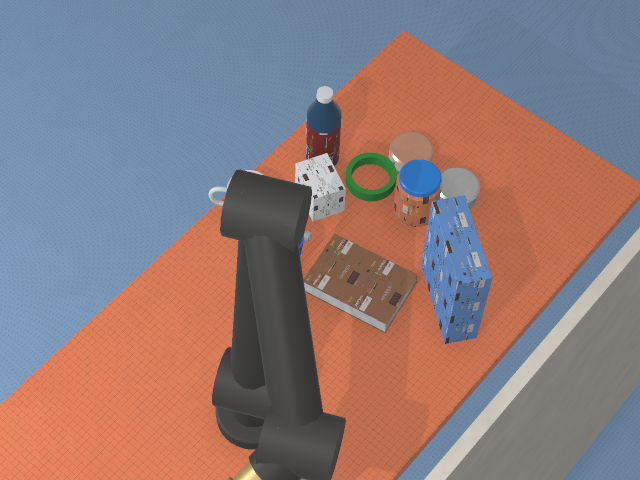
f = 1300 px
which one is more distant the spot at pixel <555, 396> or the can at <460, 185>
the can at <460, 185>
which one is more distant the spot at pixel <251, 398> or the spot at pixel <482, 388>
the spot at pixel <482, 388>
The spot at pixel <322, 272> is how far from the spot at pixel <251, 398>? A rough figure will do.
about 1 foot
